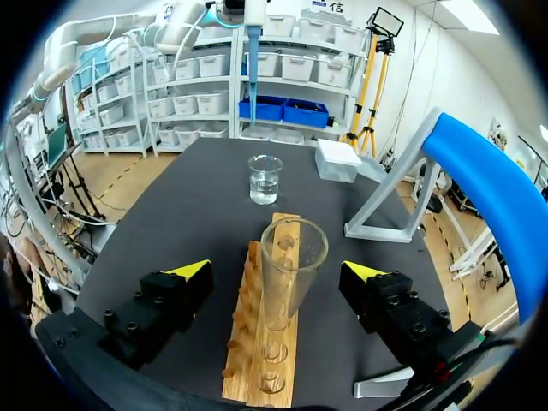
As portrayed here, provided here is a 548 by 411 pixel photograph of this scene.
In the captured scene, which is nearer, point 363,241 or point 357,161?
point 363,241

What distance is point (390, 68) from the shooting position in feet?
4.715

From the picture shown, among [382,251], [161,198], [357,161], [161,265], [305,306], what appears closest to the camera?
[305,306]

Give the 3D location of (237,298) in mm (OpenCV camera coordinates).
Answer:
(-56, 137, 220)

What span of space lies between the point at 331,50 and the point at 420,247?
5.798ft

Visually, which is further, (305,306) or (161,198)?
(161,198)

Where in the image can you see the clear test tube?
(291, 266)

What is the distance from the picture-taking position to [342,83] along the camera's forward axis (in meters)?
1.292

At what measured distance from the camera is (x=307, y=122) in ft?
5.045

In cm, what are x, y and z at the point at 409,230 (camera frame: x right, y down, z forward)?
(27.6, 6.5, 30.1)

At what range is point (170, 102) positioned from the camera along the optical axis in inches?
63.96

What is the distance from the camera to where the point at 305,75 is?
4.184 ft

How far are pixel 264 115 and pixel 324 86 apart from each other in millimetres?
617

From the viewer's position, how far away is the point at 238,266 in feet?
0.855

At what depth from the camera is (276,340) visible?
0.384 ft

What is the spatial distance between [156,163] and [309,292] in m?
2.334

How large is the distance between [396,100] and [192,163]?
2443 millimetres

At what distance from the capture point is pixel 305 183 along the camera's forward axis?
445 millimetres
